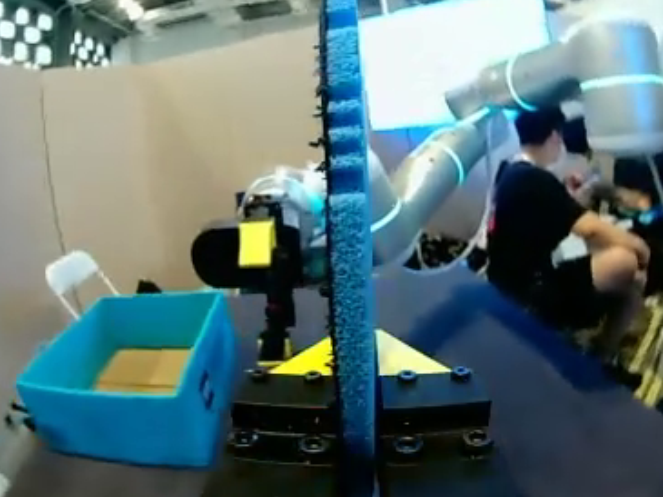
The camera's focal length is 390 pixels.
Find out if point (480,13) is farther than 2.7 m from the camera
No
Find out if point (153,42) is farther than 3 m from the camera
Yes
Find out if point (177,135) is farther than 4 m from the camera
No
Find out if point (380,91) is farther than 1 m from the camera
Yes
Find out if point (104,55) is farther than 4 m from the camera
Yes
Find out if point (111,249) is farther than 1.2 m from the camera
Yes
